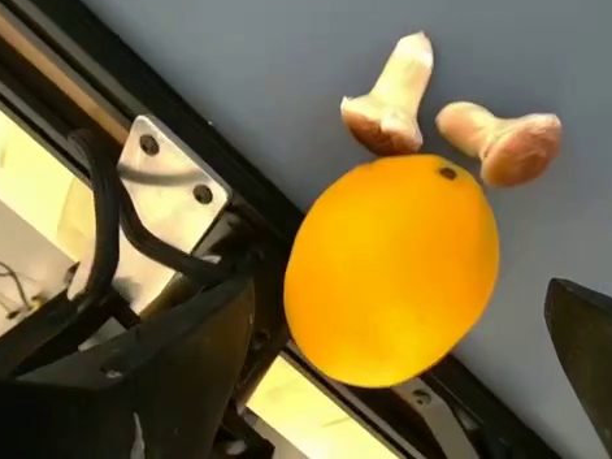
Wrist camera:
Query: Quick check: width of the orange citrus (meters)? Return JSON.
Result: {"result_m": 0.067}
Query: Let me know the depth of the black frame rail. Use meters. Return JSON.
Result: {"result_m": 0.194}
